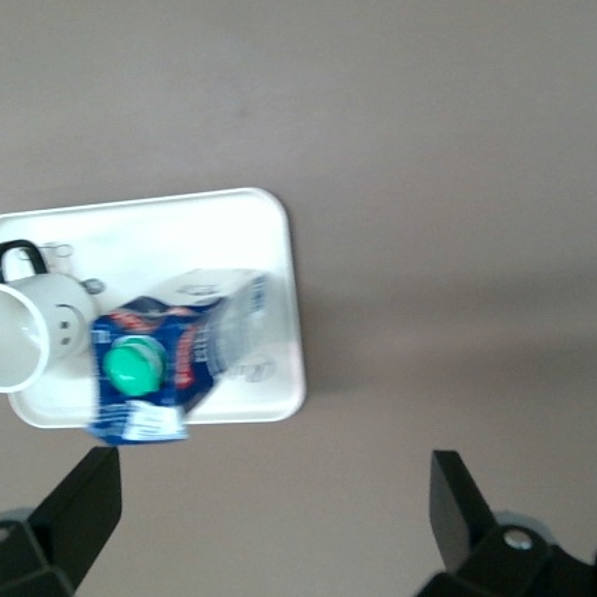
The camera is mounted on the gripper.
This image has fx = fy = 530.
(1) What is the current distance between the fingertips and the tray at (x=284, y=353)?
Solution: 33.3 cm
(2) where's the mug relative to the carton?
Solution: The mug is just left of the carton.
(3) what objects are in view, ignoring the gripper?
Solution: white tray, white mug with black handle, blue and white carton with green cap
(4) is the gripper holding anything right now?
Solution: no, it's empty
